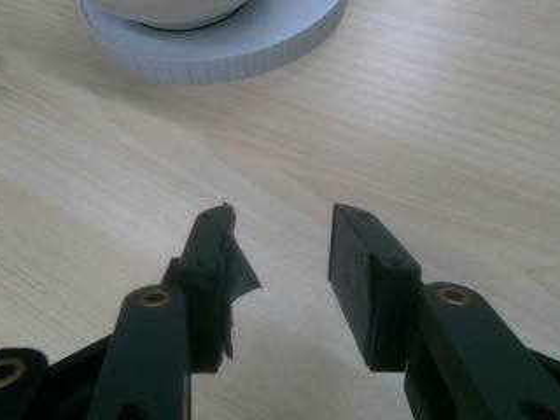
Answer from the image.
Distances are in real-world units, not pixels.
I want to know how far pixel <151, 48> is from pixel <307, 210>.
120 mm
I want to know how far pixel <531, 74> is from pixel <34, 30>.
288 mm
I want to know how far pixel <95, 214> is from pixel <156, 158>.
39 mm
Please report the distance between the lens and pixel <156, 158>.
179 mm
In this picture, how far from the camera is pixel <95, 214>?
165 mm
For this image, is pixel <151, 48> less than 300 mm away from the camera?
yes
